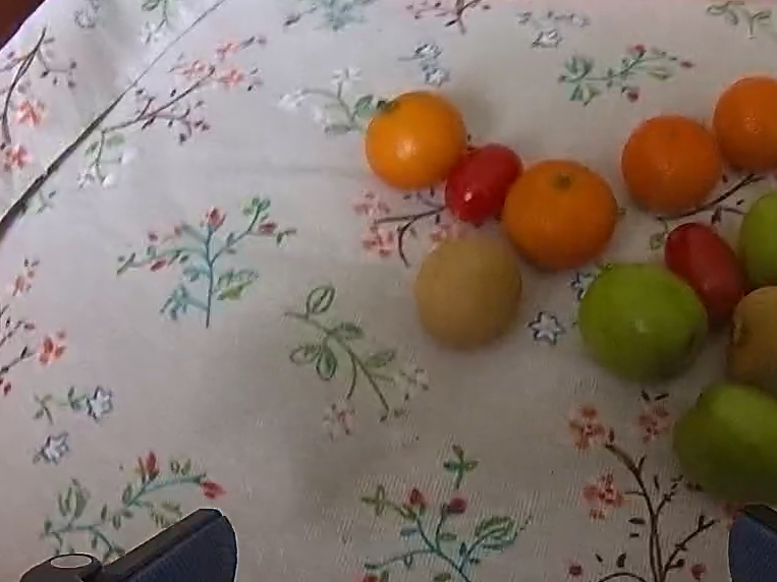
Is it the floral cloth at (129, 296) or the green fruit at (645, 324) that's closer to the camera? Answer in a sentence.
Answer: Between the green fruit at (645, 324) and the floral cloth at (129, 296), the nearer to the camera turns out to be the green fruit.
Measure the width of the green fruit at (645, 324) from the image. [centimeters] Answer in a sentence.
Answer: The physical width of the green fruit at (645, 324) comes out to 3.2 centimeters.
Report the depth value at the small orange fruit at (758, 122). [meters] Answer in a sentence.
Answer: The small orange fruit at (758, 122) appears at a camera distance of 0.225 meters.
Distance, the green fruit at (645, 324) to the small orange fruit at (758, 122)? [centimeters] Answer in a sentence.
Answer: The straight-line distance between the green fruit at (645, 324) and the small orange fruit at (758, 122) is 8.9 centimeters.
